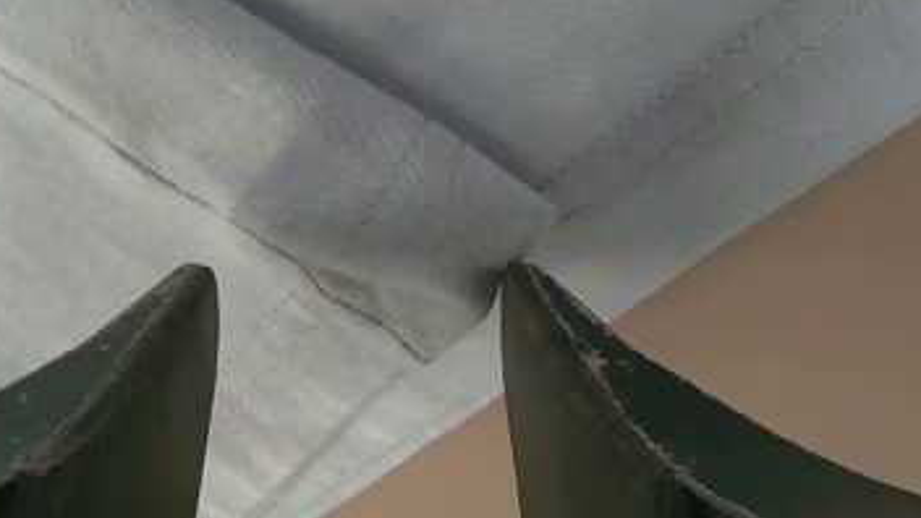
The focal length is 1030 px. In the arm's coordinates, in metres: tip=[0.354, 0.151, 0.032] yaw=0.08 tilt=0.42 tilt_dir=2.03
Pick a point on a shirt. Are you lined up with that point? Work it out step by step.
Shirt: pixel (412, 218)
Spot straight below the gripper: (370, 243)
Error right in the picture ~ 0.006 m
Error up in the picture ~ 0.006 m
Picture right, in the arm's axes = (cos(yaw), sin(yaw)) = (cos(0.08), sin(0.08)) = (0.997, 0.080)
Picture up, in the arm's axes = (-sin(yaw), cos(yaw)) = (-0.080, 0.997)
Move = error right * picture right + error up * picture up = 0.006 * (0.997, 0.080) + 0.006 * (-0.080, 0.997) = (0.006, 0.006) m
New position = tip + move = (0.354, 0.151) + (0.006, 0.006) = (0.360, 0.157) m
Length of the move = sqrt(0.006**2 + 0.006**2) = 0.008 m
Lined up (within 0.02 m)? 0.008 < 0.02, so yes
